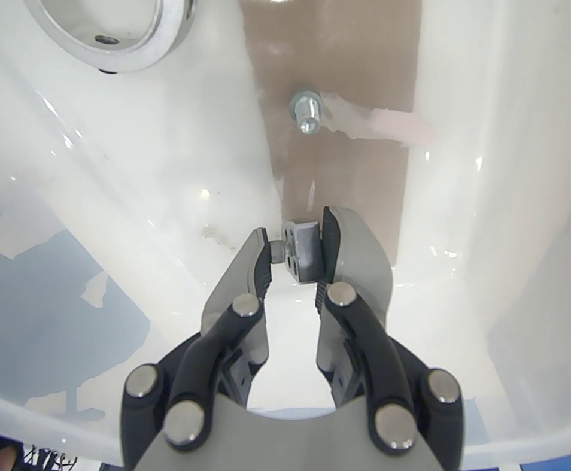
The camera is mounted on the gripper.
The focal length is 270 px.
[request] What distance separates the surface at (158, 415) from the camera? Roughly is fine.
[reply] 7 centimetres
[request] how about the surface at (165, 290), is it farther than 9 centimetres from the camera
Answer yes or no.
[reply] yes
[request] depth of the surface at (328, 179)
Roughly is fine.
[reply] 13 centimetres
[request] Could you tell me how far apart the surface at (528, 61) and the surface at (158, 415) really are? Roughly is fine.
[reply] 17 centimetres
